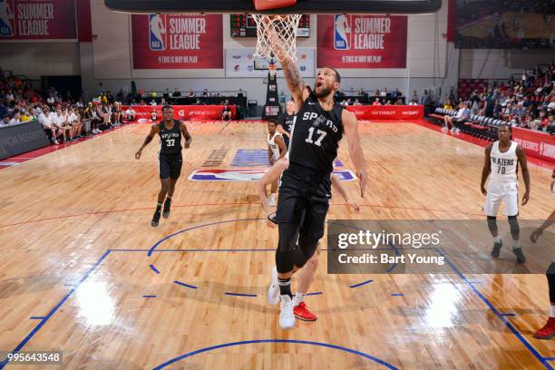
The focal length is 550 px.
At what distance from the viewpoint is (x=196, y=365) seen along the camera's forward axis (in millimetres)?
4598

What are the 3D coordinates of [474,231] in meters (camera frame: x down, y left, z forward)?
(0.73, -3.07, 8.65)

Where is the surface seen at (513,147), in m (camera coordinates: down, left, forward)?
(-0.48, -3.04, 7.13)

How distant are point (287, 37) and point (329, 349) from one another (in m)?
8.18

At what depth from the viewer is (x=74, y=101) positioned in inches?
1282

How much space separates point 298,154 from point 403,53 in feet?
98.8

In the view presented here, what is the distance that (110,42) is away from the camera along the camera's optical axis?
1294 inches

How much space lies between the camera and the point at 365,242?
8102 mm

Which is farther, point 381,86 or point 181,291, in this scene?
point 381,86

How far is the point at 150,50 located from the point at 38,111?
14.3m

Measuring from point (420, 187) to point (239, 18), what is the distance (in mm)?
22025

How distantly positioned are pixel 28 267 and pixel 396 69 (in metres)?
29.0

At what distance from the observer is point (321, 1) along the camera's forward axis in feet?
25.1

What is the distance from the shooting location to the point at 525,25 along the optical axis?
27328mm

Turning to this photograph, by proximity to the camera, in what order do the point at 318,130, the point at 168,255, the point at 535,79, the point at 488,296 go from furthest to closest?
the point at 535,79, the point at 168,255, the point at 488,296, the point at 318,130

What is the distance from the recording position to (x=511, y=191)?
714 cm

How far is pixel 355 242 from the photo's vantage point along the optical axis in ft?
26.8

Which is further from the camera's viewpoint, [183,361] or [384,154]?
[384,154]

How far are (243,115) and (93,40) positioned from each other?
33.9 feet

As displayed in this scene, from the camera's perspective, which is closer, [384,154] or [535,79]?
[384,154]

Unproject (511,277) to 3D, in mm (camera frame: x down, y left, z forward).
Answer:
(1115, -2812, 6656)

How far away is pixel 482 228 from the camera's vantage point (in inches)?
347

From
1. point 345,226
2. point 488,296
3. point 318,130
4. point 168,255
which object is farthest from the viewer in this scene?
point 345,226
